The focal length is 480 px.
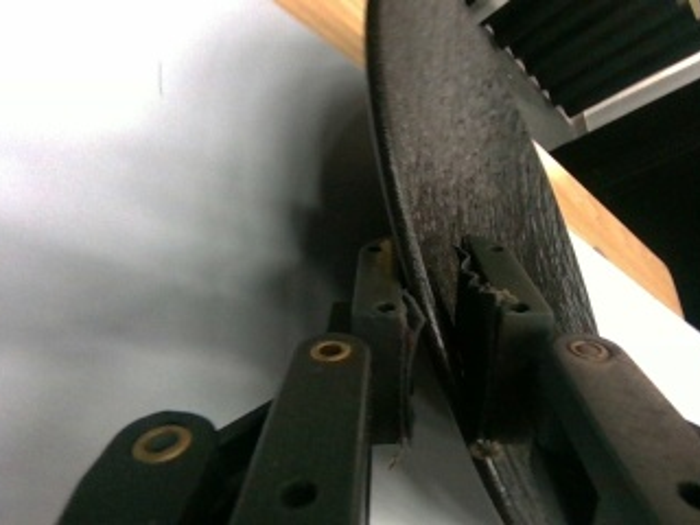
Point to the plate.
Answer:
(471, 197)

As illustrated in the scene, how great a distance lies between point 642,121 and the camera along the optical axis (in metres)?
1.23

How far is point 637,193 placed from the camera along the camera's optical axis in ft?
3.96

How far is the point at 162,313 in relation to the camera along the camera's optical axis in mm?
108

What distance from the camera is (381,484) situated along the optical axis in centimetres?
12.1

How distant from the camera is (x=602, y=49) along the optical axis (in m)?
2.11

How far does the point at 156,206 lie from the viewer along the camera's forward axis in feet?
0.38

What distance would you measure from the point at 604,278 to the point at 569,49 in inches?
88.93

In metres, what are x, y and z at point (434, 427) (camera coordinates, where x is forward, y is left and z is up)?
(0.153, -0.028, -0.054)

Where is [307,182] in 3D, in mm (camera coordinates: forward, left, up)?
(151, 13, 25)

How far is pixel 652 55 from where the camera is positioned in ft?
6.83

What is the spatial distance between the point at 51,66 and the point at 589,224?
396 mm

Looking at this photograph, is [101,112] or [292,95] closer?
[101,112]

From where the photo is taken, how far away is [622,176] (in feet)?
4.08

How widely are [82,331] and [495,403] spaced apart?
7.9 cm

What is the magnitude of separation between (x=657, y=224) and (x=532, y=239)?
1202mm

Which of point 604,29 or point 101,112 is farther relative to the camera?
point 604,29

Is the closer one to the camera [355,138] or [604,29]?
[355,138]
